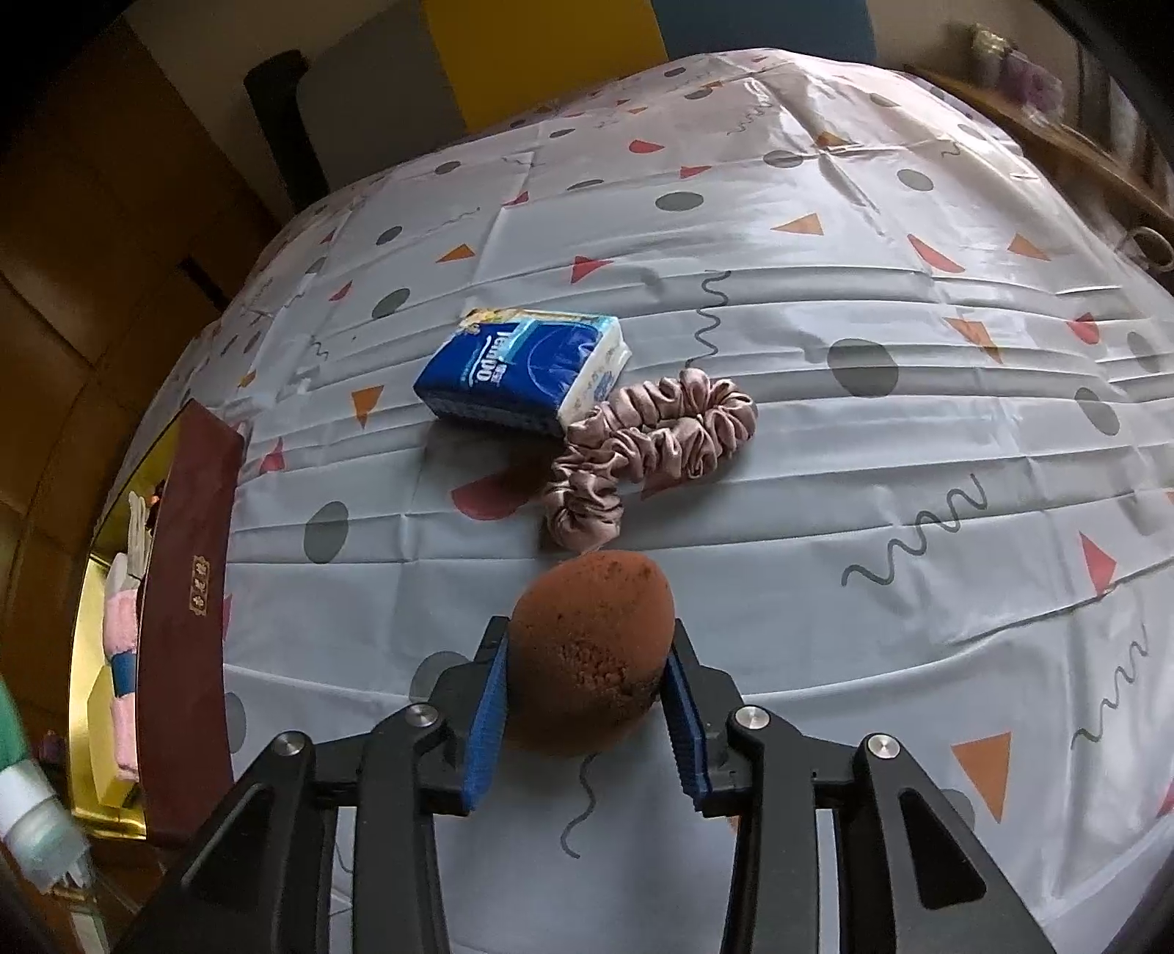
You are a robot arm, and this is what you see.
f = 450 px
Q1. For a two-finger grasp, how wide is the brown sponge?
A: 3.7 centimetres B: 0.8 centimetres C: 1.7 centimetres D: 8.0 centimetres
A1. A

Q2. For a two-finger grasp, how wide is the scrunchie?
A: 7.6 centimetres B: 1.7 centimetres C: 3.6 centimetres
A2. C

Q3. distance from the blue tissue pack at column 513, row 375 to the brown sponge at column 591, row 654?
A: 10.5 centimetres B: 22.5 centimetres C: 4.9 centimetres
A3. A

